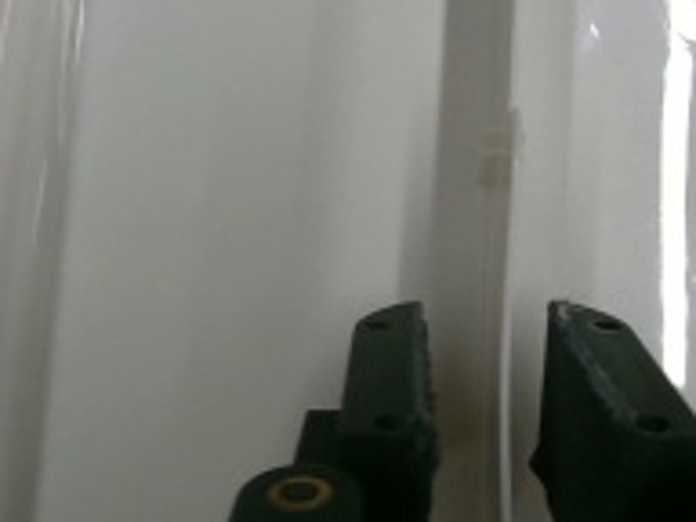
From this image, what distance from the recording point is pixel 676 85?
0.19m

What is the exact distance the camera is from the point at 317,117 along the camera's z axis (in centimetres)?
18.7

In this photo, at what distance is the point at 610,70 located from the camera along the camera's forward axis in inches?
7.39

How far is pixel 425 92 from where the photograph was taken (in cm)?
18.6

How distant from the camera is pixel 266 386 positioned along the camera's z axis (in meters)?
0.18

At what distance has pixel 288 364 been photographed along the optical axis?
0.18 metres

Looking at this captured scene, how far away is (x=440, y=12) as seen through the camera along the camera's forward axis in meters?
0.19

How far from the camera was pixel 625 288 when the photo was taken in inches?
7.00

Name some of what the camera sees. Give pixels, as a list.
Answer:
- thin white ridge (483, 425)
